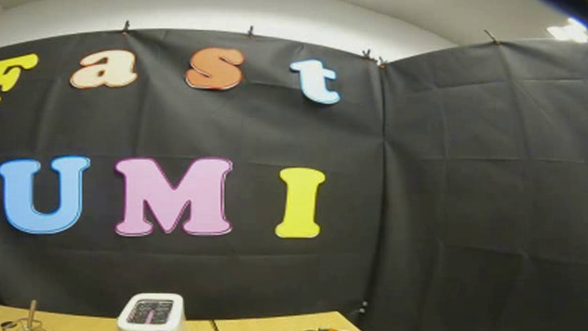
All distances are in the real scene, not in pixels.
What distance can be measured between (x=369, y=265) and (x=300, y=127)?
24.27 inches

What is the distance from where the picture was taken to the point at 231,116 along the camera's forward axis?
2.852 ft

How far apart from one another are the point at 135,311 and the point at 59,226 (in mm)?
457

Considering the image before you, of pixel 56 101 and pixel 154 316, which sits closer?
pixel 154 316

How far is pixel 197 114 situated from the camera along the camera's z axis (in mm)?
832

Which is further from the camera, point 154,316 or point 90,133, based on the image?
point 90,133

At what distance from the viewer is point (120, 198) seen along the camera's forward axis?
70.6cm

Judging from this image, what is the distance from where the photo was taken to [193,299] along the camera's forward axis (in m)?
0.722

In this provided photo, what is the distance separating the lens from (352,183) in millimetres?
988

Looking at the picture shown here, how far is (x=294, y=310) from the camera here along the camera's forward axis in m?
0.841

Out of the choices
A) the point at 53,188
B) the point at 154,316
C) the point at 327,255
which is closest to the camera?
the point at 154,316

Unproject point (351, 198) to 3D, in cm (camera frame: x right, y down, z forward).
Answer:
(20.3, 12.3, 97.8)

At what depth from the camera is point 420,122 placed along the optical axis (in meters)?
0.947

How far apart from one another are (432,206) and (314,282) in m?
0.507

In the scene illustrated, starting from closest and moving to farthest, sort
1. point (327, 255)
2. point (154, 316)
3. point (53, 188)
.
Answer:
point (154, 316) → point (53, 188) → point (327, 255)

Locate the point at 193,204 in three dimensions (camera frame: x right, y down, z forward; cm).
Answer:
(-29.1, 12.1, 77.4)

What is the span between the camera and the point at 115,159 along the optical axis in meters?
0.722

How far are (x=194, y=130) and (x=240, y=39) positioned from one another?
1.555ft

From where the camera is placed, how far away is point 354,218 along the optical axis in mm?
971

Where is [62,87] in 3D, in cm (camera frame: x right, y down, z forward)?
(-75.0, -39.6, 68.5)

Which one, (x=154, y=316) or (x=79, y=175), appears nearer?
(x=154, y=316)

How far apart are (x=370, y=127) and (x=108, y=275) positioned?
1.089 meters

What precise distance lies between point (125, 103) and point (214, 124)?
306 mm
